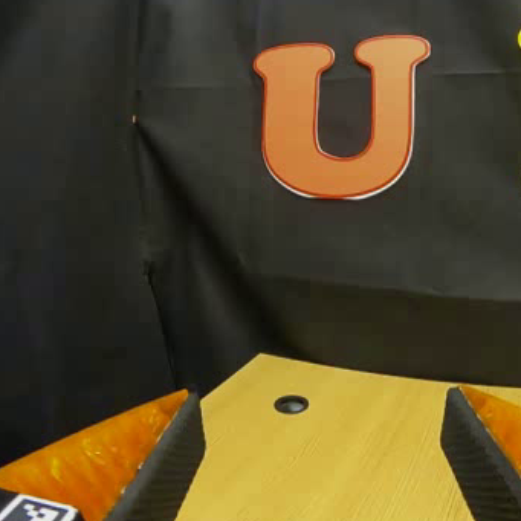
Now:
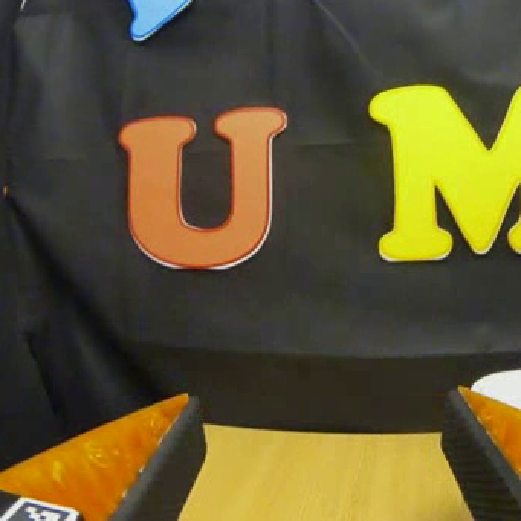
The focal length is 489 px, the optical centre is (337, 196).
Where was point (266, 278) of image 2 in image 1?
[405, 211]
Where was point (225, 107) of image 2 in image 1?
[365, 35]
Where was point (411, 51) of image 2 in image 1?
out of view
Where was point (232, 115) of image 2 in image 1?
[373, 42]
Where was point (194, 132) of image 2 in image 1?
[333, 59]
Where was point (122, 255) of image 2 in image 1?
[254, 184]
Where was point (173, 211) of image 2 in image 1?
[309, 139]
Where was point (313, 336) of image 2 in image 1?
[450, 276]
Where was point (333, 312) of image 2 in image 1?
[473, 251]
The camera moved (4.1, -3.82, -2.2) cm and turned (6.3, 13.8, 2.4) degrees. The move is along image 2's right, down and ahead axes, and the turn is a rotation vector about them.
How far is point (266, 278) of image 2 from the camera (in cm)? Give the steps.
In image 1: (405, 211)
Lens distortion: too large to triangulate
Depth by eye ≈ 76.6 cm
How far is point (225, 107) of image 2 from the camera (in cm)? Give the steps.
In image 1: (365, 35)
Lens distortion: too large to triangulate
Depth by eye ≈ 76.7 cm
